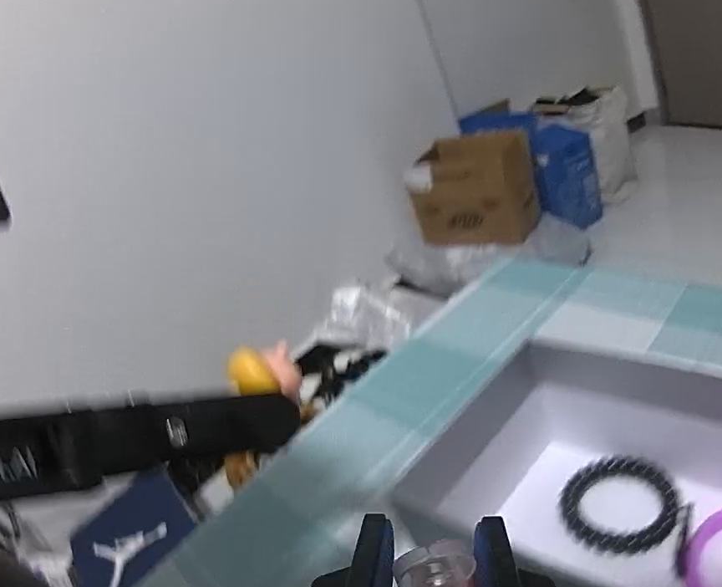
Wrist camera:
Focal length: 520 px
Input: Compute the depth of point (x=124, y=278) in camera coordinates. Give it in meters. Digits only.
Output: 0.92
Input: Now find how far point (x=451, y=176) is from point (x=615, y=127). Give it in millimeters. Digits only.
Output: 678
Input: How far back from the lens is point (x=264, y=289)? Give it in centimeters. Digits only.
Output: 110
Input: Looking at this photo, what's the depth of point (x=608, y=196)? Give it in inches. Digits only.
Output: 57
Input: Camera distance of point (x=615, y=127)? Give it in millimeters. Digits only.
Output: 1400
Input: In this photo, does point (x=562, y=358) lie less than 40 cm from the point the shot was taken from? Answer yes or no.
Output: Yes.
